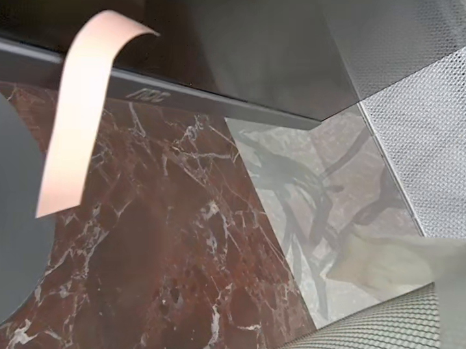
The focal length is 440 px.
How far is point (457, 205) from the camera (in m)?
0.67
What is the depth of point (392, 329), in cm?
22.4
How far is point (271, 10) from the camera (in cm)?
16.3
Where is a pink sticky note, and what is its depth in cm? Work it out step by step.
Position in the image: (108, 30)
Edge pixels: (36, 215), (121, 14)
Size in pixels = √((121 − 36)² + (215 − 14)²) = 218 px
Real size ≈ 6.8 cm
Depth = focal length × real size / size in pixels = 440 × 6.8 / 218 = 13.7 cm
